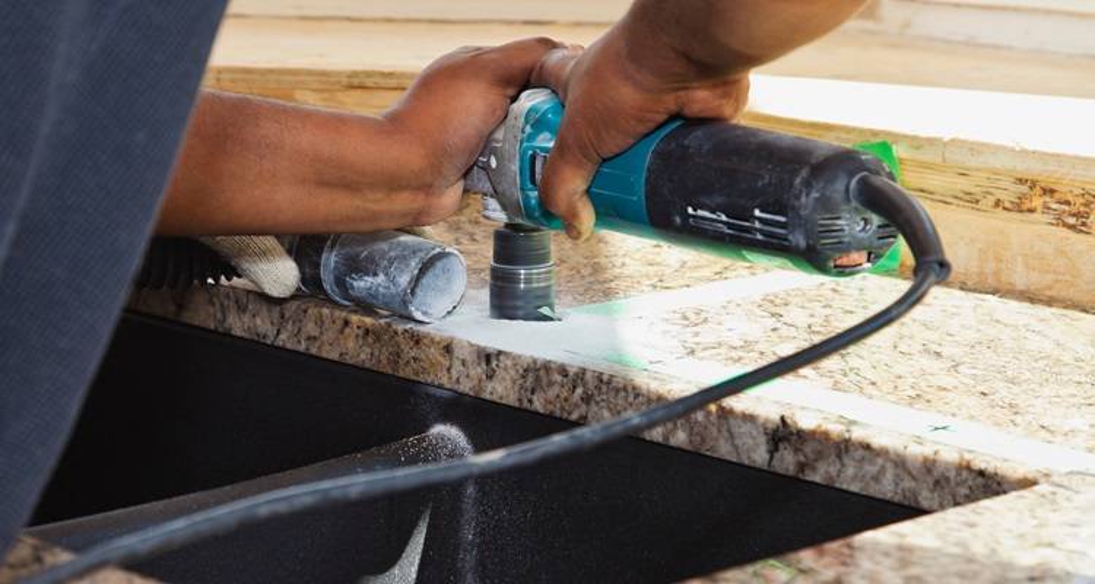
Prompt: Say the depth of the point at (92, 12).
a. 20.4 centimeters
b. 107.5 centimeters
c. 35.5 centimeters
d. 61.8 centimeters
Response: b.

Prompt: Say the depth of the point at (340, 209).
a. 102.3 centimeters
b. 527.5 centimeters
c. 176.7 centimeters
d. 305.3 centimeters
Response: c.

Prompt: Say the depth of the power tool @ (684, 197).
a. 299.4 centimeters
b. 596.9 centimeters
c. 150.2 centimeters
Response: c.

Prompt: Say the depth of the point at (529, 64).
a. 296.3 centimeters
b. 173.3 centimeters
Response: b.

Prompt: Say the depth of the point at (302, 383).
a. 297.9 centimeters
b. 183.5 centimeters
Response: b.

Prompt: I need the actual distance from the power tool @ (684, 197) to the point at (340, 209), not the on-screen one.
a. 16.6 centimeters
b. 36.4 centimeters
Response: b.

